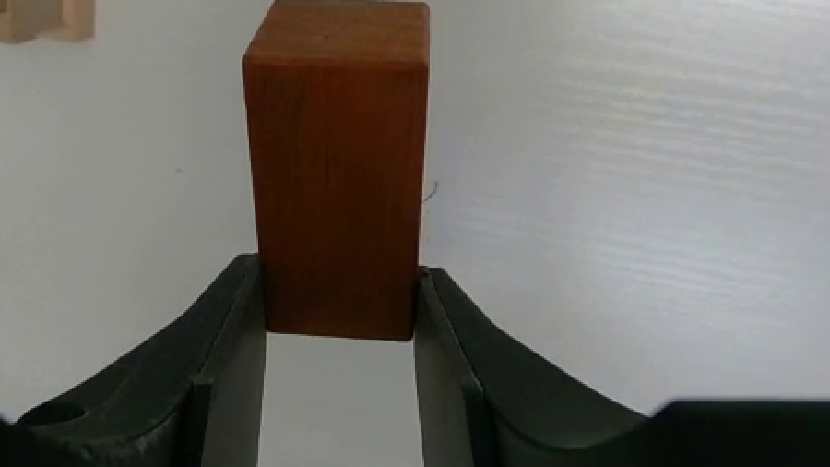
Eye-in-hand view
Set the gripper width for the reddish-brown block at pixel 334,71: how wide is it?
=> ~29 mm.
